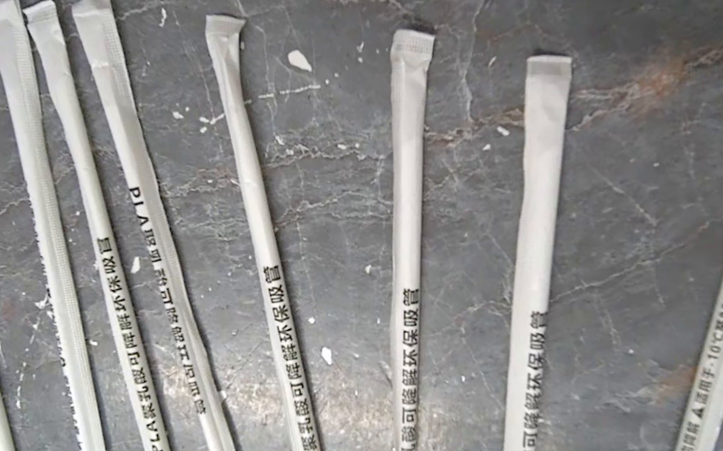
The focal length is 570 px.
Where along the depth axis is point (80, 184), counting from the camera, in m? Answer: roughly 0.23m
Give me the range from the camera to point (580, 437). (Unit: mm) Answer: roughly 214mm
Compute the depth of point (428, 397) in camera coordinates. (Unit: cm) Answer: roughly 22cm
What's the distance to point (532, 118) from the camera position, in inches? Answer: roughly 8in
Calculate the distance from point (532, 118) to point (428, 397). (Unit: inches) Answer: roughly 4in
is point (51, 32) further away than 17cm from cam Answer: yep
